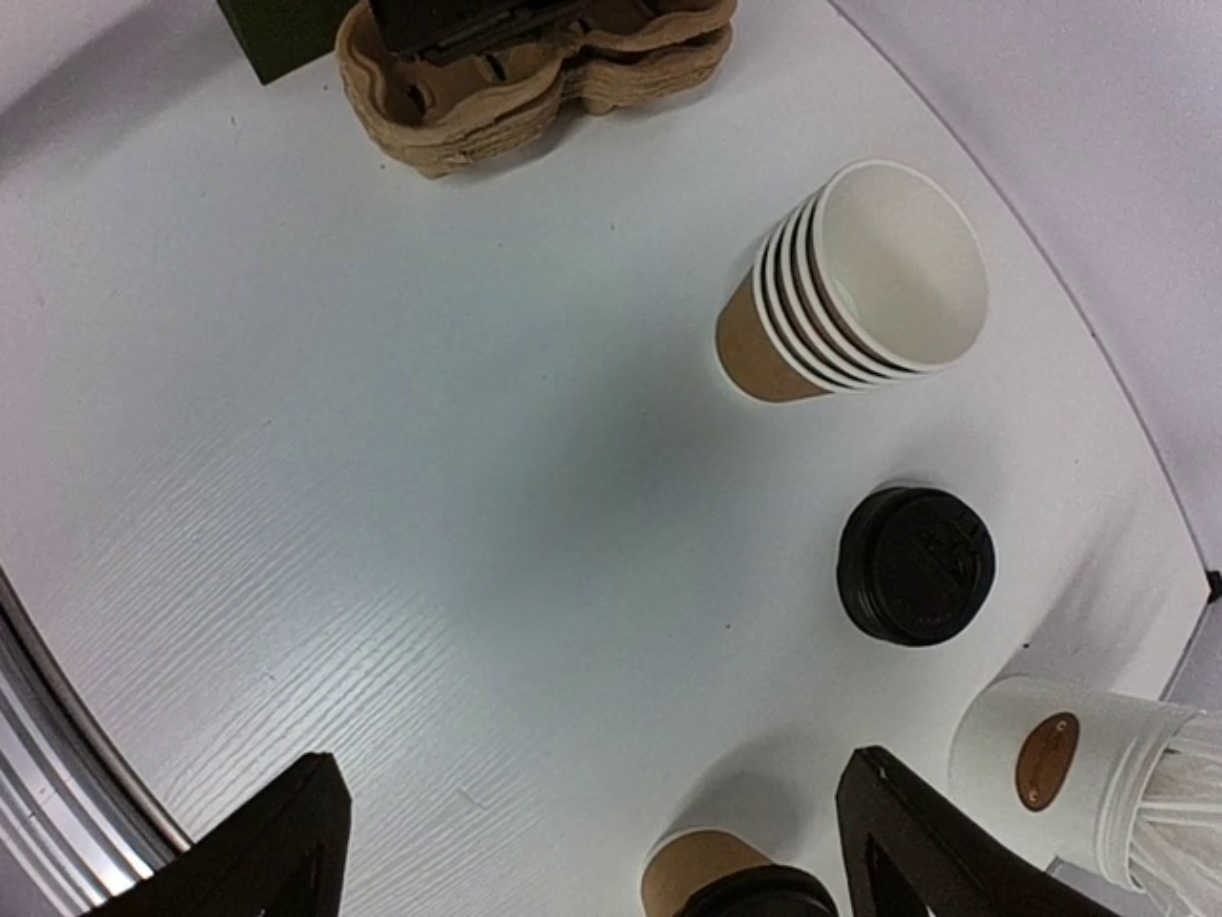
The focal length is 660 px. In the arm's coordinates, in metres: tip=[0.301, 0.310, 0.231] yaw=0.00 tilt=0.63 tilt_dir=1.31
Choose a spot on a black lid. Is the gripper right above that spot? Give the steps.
Black lid: at (919, 562)
Spot straight below the gripper: (509, 629)
Gap right in the image ≈ 0.215 m
Gap up in the image ≈ 0.026 m
Image right, in the arm's axes = (cos(yaw), sin(yaw)) = (cos(0.00), sin(0.00)) = (1.000, 0.000)
Image up, in the arm's axes = (-sin(yaw), cos(yaw)) = (0.000, 1.000)
Move = gap right × image right + gap up × image up = 0.215 × (1.000, 0.000) + 0.026 × (0.000, 1.000) = (0.215, 0.026) m
Target = tip + move = (0.301, 0.310) + (0.215, 0.026) = (0.516, 0.336) m
Distance to move = √(0.215² + 0.026²) = 0.217 m
Lined up (within 0.02 m)? 0.217 ≥ 0.02, so no
